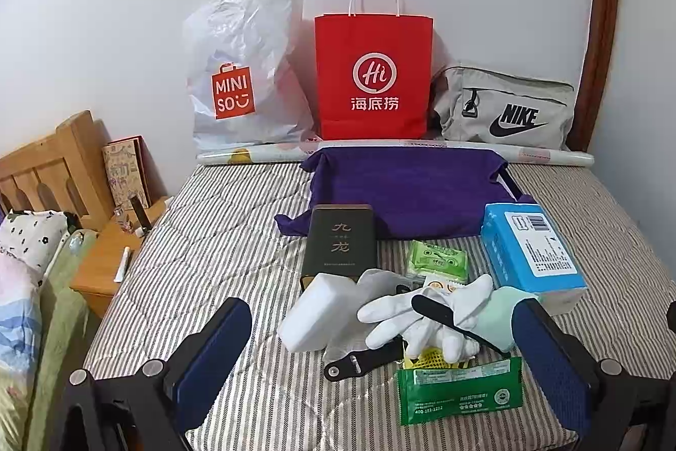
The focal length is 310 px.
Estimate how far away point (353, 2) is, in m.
0.573
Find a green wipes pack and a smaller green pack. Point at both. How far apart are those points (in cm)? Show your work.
Green wipes pack: at (490, 387), depth ≈ 25.5 cm
Smaller green pack: at (426, 258), depth ≈ 36.8 cm
Offset in the image plane ≈ 12.6 cm
Depth offset = 36.8 - 25.5 = 11.3 cm
Total distance = √(offset in the image plane² + depth offset²) = √(12.6² + 11.3²) = 16.9 cm
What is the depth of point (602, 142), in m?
0.708
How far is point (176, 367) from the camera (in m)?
0.063
